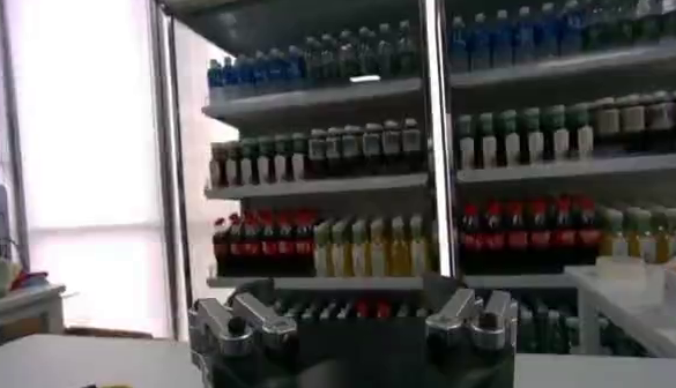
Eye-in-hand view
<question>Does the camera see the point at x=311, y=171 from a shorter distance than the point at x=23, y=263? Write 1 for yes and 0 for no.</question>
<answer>1</answer>
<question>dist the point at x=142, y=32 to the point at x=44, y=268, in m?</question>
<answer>1.75</answer>
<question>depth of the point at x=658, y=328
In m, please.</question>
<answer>0.63</answer>
